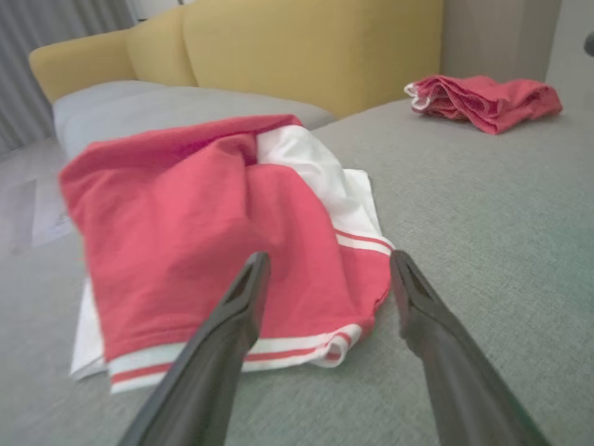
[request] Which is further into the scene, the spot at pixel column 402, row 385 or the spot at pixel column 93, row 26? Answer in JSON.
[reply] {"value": "spot at pixel column 93, row 26"}
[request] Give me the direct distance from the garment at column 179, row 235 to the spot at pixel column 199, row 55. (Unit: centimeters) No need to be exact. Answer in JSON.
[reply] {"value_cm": 144}
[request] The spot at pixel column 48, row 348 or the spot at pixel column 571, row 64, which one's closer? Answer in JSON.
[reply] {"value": "spot at pixel column 48, row 348"}
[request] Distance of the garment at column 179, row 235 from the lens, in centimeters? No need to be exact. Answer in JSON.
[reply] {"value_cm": 15}
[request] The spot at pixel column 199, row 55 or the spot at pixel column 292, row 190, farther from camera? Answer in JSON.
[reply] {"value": "spot at pixel column 199, row 55"}
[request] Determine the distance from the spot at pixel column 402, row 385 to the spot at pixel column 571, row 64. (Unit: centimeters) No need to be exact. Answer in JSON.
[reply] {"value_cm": 106}
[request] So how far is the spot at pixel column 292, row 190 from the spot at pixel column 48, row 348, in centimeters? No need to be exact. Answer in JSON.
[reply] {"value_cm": 18}
